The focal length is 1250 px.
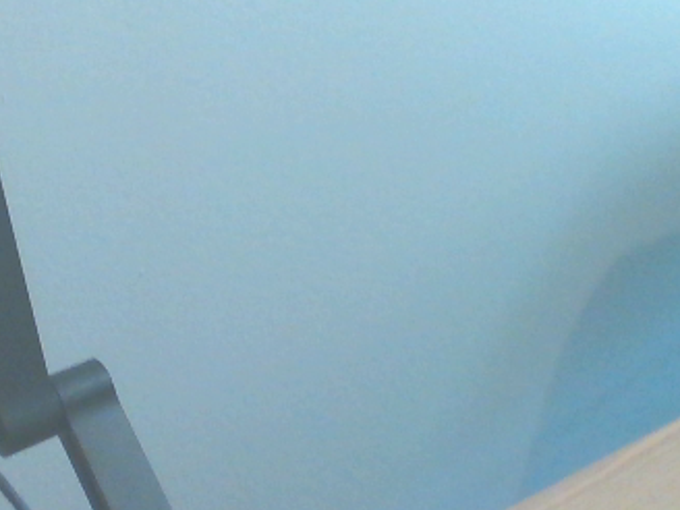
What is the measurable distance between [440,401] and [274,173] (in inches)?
10.76

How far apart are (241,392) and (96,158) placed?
21.2 centimetres

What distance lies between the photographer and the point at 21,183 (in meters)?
0.647

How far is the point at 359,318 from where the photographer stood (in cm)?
84.9

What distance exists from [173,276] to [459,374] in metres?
0.290

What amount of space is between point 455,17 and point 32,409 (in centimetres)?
40.5

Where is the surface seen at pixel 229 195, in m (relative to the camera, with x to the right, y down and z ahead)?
(-0.065, -0.035, 0.733)

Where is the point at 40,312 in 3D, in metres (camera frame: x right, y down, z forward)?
(-0.166, 0.032, 0.689)

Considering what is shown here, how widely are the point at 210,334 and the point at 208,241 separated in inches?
2.59

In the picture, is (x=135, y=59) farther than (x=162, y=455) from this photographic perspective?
No

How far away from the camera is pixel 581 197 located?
0.947 m

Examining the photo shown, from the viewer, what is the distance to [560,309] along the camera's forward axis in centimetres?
98.9

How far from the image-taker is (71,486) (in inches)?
30.00

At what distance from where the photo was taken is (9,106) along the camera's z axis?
0.623 metres

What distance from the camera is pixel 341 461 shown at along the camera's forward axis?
0.897 metres

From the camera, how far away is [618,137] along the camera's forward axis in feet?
3.100

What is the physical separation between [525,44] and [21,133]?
361mm

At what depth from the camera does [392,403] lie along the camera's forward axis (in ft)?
2.977

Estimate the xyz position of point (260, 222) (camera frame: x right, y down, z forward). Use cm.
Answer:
(-4.8, -1.9, 75.8)

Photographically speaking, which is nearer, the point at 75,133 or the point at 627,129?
the point at 75,133

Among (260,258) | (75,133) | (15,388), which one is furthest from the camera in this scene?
(260,258)

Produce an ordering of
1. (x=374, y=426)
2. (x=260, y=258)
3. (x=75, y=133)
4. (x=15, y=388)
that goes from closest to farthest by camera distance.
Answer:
(x=15, y=388)
(x=75, y=133)
(x=260, y=258)
(x=374, y=426)

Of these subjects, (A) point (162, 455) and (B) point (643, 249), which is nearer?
(A) point (162, 455)
